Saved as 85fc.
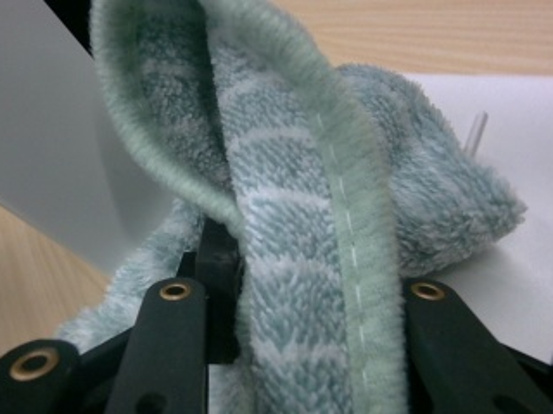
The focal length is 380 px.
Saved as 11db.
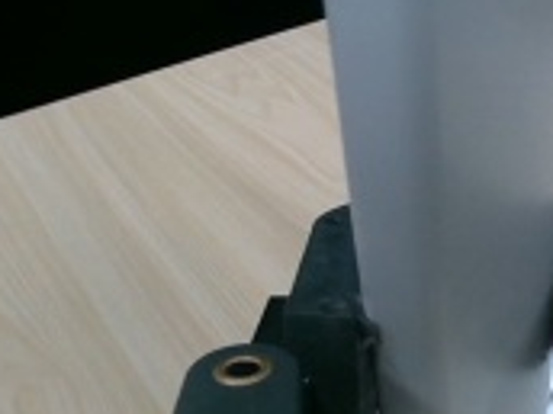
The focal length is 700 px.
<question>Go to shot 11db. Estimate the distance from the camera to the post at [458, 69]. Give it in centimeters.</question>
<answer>about 5.8 cm</answer>
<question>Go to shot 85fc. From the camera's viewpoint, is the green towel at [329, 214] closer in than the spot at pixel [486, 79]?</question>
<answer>yes</answer>
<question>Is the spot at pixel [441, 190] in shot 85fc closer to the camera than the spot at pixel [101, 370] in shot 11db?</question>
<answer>yes</answer>
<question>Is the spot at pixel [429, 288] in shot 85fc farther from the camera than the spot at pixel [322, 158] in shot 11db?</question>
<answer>no</answer>
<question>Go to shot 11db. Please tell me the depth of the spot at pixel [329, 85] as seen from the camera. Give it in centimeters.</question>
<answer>about 42.9 cm</answer>
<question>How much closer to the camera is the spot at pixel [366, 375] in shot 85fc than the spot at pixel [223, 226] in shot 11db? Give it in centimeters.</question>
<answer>26.3 cm</answer>
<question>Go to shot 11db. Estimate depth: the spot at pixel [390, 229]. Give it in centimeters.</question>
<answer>about 6.8 cm</answer>
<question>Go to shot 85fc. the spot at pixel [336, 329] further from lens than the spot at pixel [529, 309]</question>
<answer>no</answer>
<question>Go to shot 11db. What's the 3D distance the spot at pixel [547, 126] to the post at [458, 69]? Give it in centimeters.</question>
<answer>about 1.4 cm</answer>
